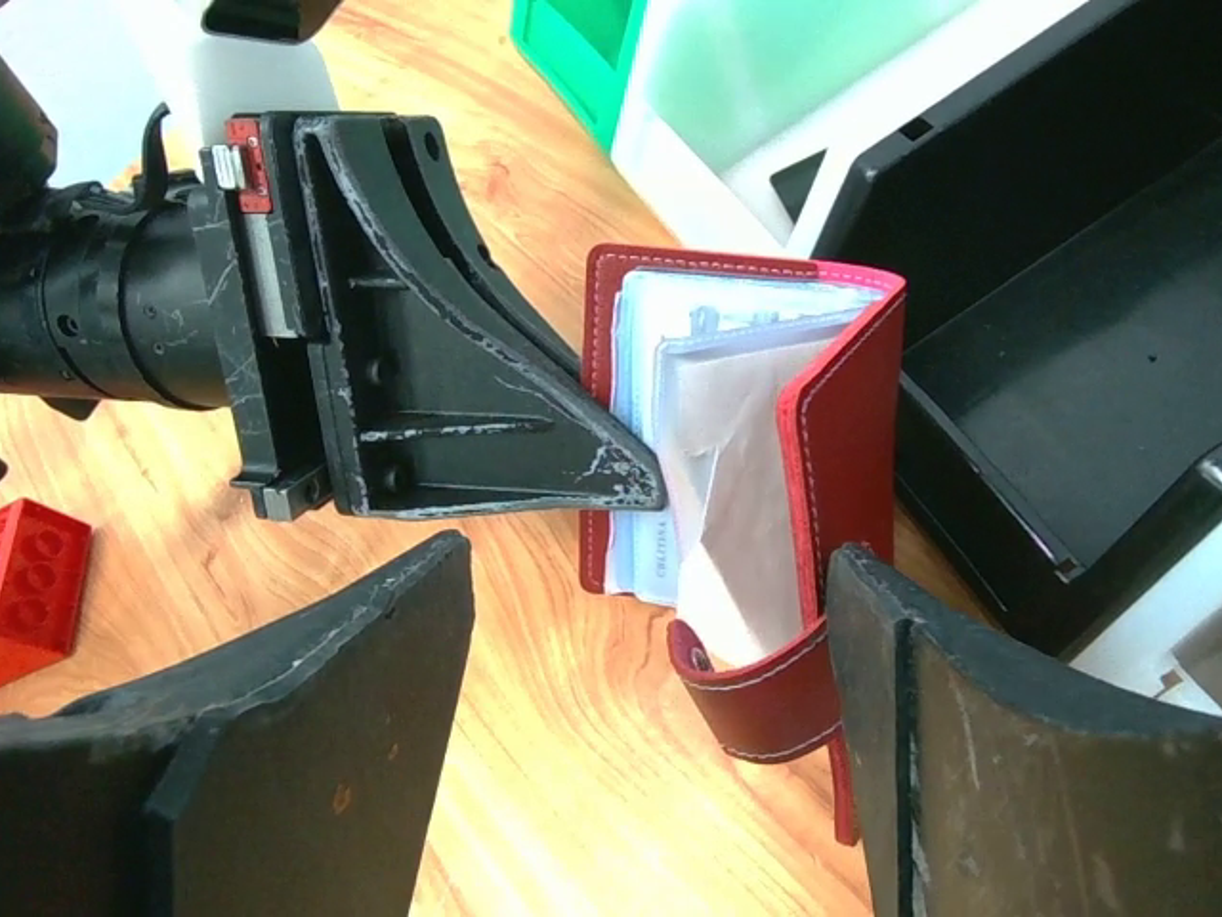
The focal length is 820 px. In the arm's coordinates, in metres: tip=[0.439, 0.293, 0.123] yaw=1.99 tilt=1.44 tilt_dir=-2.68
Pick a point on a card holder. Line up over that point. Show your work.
Card holder: pixel (833, 457)
Where the gripper would land: (775, 698)
Gap right in the picture ≈ 0.035 m
Gap up in the picture ≈ 0.016 m
Picture right, in the arm's axes = (cos(yaw), sin(yaw)) = (cos(1.99), sin(1.99)) = (-0.407, 0.913)
Picture up, in the arm's axes = (-sin(yaw), cos(yaw)) = (-0.913, -0.407)
Move = gap right × picture right + gap up × picture up = 0.035 × (-0.407, 0.913) + 0.016 × (-0.913, -0.407) = (-0.029, 0.025) m
Goal = tip + move = (0.439, 0.293) + (-0.029, 0.025) = (0.410, 0.318) m
Distance to move = √((-0.029)² + 0.025²) = 0.038 m
Lined up before the move (within 0.02 m)? 0.038 ≥ 0.02, so no
